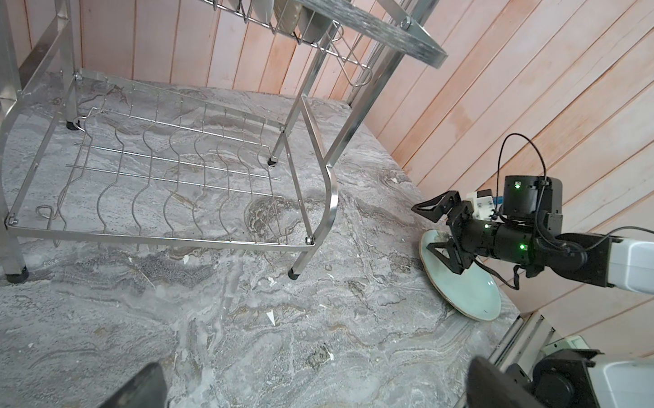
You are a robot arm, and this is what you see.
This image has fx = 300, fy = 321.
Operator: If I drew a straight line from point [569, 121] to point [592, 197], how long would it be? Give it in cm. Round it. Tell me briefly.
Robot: Going straight from point [569, 121] to point [592, 197] covers 15 centimetres.
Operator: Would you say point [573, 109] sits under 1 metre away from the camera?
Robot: yes
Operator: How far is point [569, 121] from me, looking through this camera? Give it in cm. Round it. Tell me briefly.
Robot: Along the camera's viewing axis, point [569, 121] is 65 centimetres out.
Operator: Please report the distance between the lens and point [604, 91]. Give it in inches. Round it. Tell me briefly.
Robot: The depth of point [604, 91] is 24 inches.
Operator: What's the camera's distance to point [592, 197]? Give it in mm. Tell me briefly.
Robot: The distance between the lens and point [592, 197] is 642 millimetres.
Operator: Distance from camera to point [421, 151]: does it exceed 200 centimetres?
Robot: no
